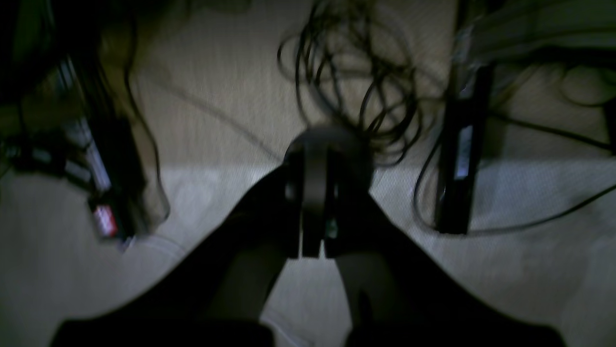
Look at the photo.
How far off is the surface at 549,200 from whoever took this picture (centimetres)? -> Approx. 19.1 cm
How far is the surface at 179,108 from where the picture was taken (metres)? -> Approx. 0.243 m
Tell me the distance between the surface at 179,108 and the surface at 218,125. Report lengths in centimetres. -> Approx. 3.9 cm
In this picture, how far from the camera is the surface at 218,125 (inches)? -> Approx. 9.4 in
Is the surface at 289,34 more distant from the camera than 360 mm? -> No
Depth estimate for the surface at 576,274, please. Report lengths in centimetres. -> Approx. 20.1 cm
